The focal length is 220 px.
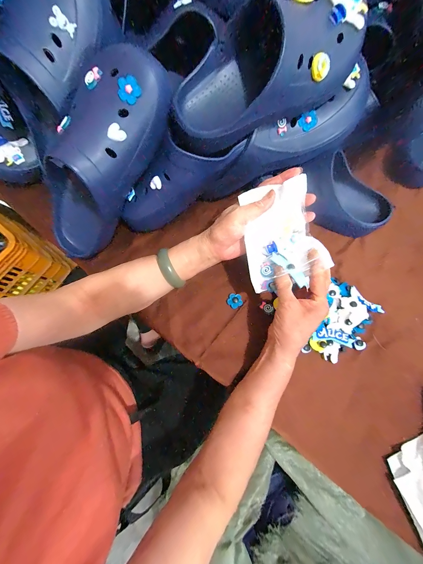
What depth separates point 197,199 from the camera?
388 mm

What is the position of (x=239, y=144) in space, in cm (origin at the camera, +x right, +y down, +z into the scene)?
(4.1, -19.9, 32.0)

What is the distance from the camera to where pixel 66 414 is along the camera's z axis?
240 millimetres

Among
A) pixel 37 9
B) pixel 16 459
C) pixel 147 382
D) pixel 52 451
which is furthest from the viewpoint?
pixel 147 382

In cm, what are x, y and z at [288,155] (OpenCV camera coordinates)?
(11.9, -19.6, 34.3)

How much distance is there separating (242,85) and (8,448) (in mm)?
470

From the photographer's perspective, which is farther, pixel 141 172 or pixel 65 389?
pixel 141 172

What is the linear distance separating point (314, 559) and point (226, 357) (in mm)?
655

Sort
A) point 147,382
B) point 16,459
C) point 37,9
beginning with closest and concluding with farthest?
point 16,459 → point 37,9 → point 147,382

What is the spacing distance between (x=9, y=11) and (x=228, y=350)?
51.1 cm

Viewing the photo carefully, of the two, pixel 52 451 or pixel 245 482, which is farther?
pixel 245 482

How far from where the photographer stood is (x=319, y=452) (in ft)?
1.010

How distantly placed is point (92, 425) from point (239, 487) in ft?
0.636

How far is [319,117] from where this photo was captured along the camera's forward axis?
318 millimetres

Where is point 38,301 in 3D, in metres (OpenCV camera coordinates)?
(-0.211, 0.024, 0.269)

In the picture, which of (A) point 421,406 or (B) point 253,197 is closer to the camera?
(B) point 253,197

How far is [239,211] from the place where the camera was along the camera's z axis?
0.952 feet

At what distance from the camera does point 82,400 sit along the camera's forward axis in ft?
0.905

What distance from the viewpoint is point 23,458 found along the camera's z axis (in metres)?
0.190

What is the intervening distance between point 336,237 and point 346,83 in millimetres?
224

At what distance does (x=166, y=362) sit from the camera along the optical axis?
50.3 centimetres

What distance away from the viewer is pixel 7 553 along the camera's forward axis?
0.498 ft

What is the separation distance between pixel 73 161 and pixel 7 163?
0.228 meters
